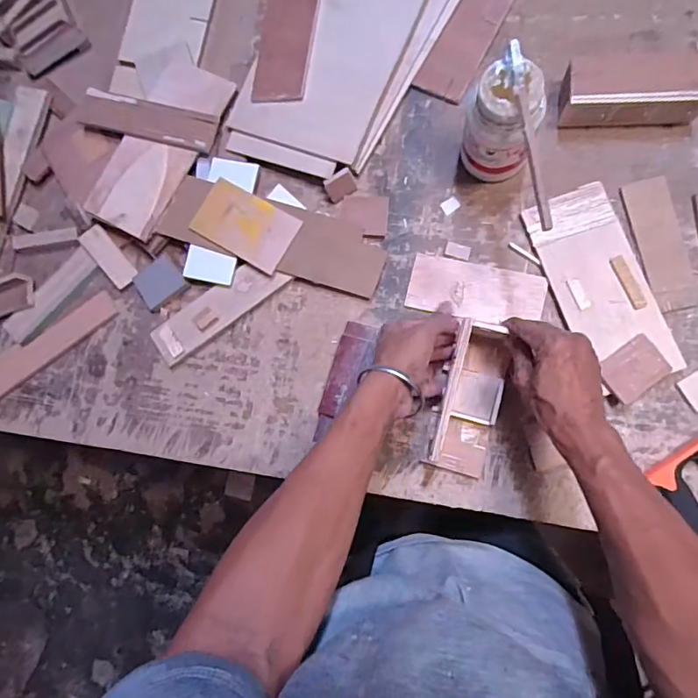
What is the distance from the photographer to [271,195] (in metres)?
0.643

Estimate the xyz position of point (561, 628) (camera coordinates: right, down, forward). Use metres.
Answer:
(0.189, 0.248, 0.435)

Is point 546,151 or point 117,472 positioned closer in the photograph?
point 546,151

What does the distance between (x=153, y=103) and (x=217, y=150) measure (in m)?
0.106

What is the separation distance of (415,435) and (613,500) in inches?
9.59

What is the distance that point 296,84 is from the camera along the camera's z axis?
2.081 ft

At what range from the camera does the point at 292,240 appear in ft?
2.041

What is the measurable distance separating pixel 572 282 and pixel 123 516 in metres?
1.417

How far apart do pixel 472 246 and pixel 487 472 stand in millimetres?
271

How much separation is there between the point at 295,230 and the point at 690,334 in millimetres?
478

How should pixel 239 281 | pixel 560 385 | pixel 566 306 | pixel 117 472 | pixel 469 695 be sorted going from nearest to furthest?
pixel 469 695, pixel 560 385, pixel 566 306, pixel 239 281, pixel 117 472

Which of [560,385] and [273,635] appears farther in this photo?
[560,385]

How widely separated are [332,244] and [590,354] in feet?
1.078

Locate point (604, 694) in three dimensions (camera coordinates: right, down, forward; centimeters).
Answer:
(20.9, 28.2, 40.0)

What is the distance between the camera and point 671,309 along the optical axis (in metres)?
0.559

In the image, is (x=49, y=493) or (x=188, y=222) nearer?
(x=188, y=222)

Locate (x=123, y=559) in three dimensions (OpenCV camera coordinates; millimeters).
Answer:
(-677, 632, 1467)

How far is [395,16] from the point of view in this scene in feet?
2.029

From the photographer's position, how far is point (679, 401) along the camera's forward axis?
548 millimetres

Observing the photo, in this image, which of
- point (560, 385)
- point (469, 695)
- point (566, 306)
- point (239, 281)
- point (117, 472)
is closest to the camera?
point (469, 695)

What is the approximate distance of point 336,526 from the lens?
36.2 cm

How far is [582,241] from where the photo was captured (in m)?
0.575

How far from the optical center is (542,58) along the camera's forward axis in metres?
0.619
